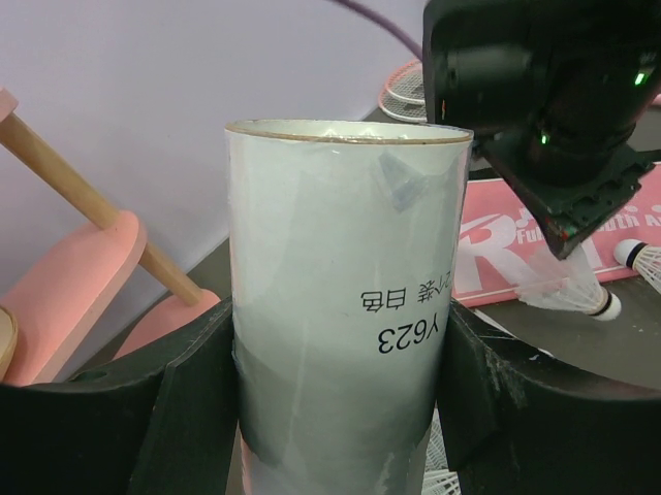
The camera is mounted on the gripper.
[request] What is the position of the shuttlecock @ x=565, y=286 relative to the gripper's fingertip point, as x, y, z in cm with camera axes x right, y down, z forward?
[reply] (20.0, 1.4, 20.1)
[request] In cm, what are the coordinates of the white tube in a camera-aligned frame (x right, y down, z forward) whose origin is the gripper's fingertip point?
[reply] (0.1, -2.7, -7.4)
